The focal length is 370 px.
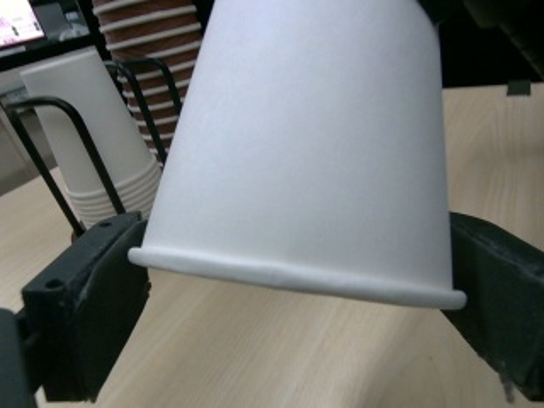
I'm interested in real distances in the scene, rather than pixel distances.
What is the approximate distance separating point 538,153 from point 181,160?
32.0 cm

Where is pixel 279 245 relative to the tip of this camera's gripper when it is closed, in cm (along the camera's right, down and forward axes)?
(-0.4, -0.1, -5.6)

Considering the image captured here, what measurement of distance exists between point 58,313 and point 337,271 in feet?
0.157

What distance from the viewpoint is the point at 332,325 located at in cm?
19.6

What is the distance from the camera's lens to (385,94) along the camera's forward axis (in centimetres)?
6.7

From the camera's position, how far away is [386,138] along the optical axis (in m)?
0.065

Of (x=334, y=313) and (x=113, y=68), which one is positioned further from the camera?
(x=113, y=68)

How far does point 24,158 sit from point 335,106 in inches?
70.31

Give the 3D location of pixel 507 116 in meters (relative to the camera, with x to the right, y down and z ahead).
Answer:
(0.227, -0.084, 0.362)

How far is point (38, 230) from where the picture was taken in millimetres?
363

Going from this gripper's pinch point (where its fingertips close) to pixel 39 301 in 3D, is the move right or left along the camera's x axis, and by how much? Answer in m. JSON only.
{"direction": "left", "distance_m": 0.045}

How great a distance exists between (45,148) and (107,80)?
153.7 cm

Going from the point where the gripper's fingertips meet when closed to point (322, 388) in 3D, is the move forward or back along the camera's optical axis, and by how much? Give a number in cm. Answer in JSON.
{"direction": "forward", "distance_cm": 5.3}

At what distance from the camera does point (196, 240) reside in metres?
0.063

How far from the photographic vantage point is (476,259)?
0.256 ft

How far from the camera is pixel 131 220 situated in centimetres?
8.8

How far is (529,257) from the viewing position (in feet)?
0.236

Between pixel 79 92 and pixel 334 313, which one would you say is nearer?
pixel 334 313

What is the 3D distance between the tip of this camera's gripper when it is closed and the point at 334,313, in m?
0.106

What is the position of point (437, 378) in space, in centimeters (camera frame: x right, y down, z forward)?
(7.2, 7.6, 16.1)

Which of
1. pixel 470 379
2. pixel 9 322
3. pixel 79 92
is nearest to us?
pixel 9 322

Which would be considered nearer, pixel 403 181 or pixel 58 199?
pixel 403 181

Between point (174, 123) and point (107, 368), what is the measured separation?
0.286 m

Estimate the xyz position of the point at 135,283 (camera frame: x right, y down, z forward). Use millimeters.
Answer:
(-32, 18, 85)

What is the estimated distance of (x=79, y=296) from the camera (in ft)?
0.213

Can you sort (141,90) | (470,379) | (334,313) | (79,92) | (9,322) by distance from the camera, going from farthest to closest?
(141,90) → (79,92) → (334,313) → (470,379) → (9,322)

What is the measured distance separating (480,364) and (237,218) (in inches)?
6.15
